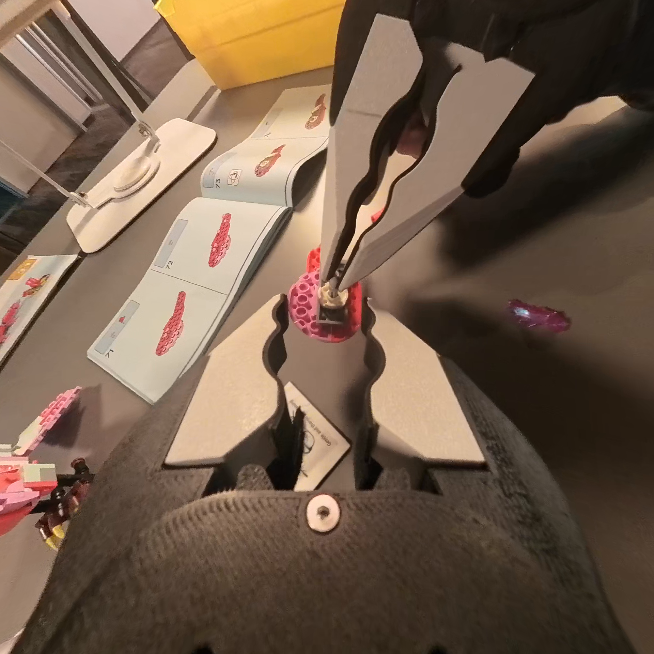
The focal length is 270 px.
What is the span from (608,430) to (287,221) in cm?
24.4

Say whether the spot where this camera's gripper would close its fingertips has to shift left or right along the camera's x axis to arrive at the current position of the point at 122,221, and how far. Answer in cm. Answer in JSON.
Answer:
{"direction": "left", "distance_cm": 25.3}

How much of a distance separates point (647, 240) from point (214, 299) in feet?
0.903

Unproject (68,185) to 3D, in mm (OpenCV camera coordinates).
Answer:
(-2327, -1270, 2468)

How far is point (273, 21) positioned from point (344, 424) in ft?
1.435

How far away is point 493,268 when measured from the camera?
16.5cm

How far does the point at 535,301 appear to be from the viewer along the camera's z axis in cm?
14.9

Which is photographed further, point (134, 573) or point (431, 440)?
point (431, 440)

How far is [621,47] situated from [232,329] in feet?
0.849

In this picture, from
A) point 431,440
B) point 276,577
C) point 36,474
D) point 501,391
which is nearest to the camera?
point 276,577

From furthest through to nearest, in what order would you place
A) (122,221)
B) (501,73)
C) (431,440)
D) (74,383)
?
(122,221)
(74,383)
(501,73)
(431,440)

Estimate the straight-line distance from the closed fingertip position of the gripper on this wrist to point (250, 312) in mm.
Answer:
86

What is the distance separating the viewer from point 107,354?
0.244 metres

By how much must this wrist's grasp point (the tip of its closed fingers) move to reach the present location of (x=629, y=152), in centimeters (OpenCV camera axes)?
(18.4, -9.1, 1.5)

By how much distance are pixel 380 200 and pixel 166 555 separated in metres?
0.233

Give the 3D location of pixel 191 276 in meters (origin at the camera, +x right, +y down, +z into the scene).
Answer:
(-0.123, -0.046, 0.248)

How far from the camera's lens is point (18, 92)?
2593 millimetres

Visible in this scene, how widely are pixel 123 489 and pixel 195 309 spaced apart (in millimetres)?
193

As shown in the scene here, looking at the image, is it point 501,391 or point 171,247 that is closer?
point 501,391

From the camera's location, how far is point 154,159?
0.377 metres

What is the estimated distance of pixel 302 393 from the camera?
0.558 feet

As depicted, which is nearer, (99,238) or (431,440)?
(431,440)

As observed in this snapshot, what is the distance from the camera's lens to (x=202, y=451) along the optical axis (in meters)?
0.064

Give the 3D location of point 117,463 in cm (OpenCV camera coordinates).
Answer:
(-4.7, 3.1, 6.2)

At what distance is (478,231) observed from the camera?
179 millimetres

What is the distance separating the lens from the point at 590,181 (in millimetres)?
168

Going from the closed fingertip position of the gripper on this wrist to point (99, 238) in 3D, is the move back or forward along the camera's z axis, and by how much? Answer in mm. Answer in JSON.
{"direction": "forward", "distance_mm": 187}
